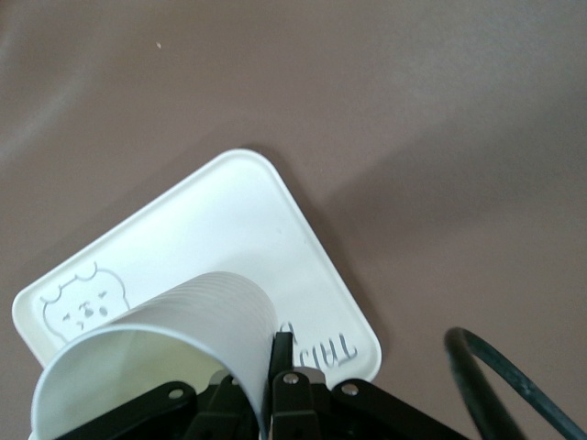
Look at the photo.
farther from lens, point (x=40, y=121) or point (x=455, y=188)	point (x=40, y=121)
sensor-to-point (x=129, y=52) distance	11.3 inches
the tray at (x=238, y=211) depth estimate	11.6 inches
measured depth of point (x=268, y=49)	10.5 inches
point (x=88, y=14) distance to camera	11.3 inches
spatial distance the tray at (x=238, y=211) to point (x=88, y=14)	7.9 inches
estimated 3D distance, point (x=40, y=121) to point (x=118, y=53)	3.8 inches
